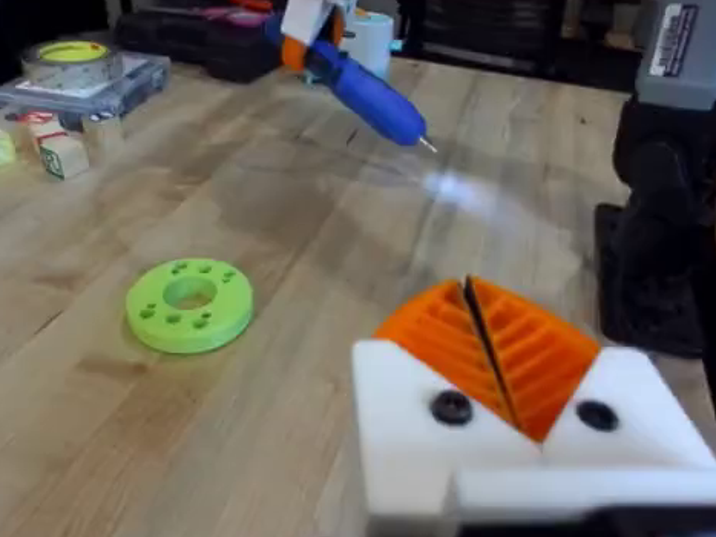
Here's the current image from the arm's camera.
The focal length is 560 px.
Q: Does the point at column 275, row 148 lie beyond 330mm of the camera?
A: Yes
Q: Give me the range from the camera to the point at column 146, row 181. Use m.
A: The camera is 0.553m from the point at column 146, row 181.
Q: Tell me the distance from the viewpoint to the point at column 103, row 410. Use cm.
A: Roughly 33.3cm.
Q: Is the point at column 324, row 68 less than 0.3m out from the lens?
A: No
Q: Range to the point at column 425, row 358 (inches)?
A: Roughly 5.5in.
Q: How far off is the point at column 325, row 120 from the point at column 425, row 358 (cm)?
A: 61.1cm
